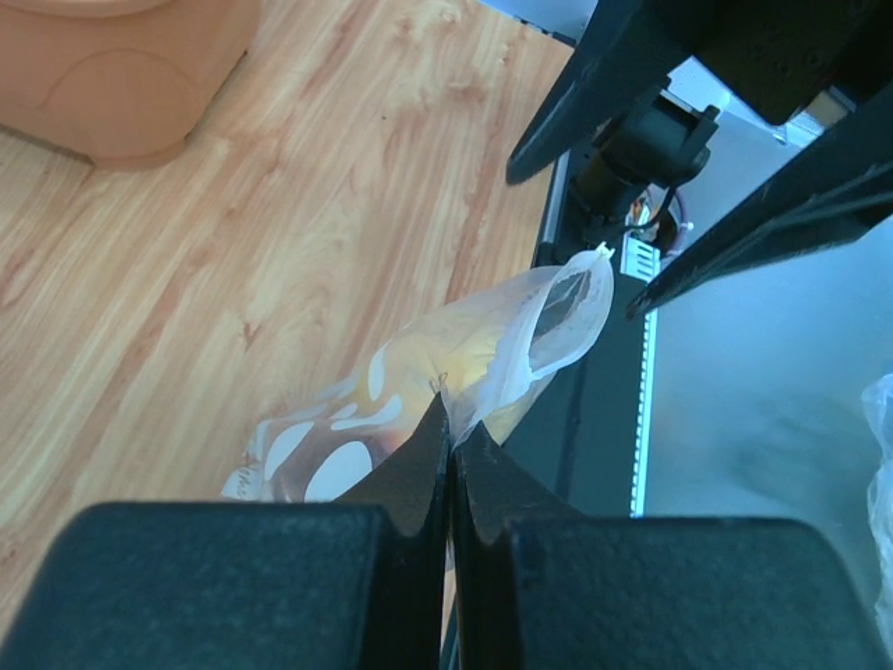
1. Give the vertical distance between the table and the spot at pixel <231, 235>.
0.0 cm
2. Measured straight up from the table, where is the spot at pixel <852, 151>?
34.1 cm
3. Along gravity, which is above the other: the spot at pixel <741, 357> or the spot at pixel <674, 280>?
the spot at pixel <674, 280>
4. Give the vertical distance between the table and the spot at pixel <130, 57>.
12.2 cm
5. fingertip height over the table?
26.0 cm
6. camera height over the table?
39.8 cm
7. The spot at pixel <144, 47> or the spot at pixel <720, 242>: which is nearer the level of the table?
the spot at pixel <144, 47>
